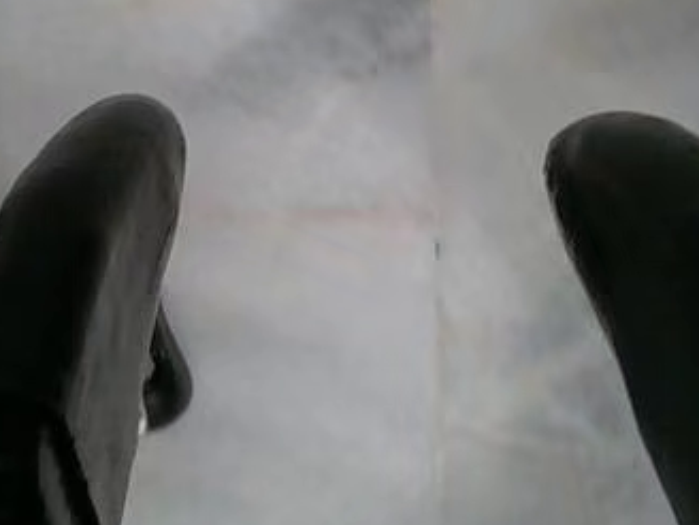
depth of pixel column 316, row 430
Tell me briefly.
Approximately 0.653 m.
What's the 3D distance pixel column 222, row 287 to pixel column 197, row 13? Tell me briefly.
That's roughly 0.197 m.
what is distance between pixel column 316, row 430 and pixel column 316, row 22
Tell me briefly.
roughly 0.297 m
